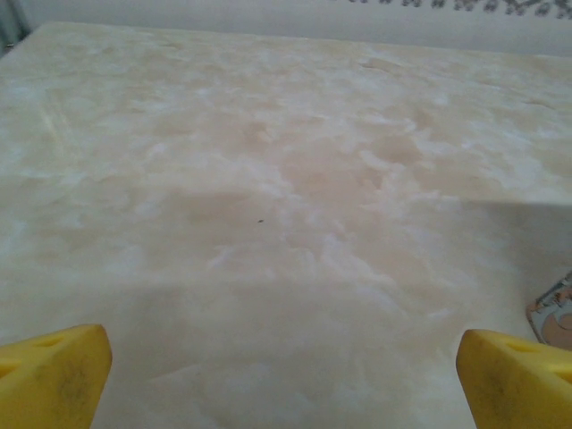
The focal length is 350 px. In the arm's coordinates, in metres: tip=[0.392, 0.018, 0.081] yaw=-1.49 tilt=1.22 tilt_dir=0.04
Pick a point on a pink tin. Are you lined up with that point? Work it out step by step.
Pink tin: pixel (553, 315)
Spot straight below the gripper: (267, 417)
Offset right in the picture: about 0.133 m
Offset up in the picture: about 0.041 m
Picture right, in the arm's axes = (cos(yaw), sin(yaw)) = (cos(-1.49), sin(-1.49)) = (0.081, -0.997)
Picture up, in the arm's axes = (-sin(yaw), cos(yaw)) = (0.997, 0.081)
Move = offset right * picture right + offset up * picture up = 0.133 * (0.081, -0.997) + 0.041 * (0.997, 0.081) = (0.052, -0.129) m
New position = tip + move = (0.392, 0.018) + (0.052, -0.129) = (0.444, -0.111) m
Length of the move = sqrt(0.052^2 + (-0.129)^2) = 0.139 m
Lined up (within 0.02 m)? 0.139 >= 0.02, so no
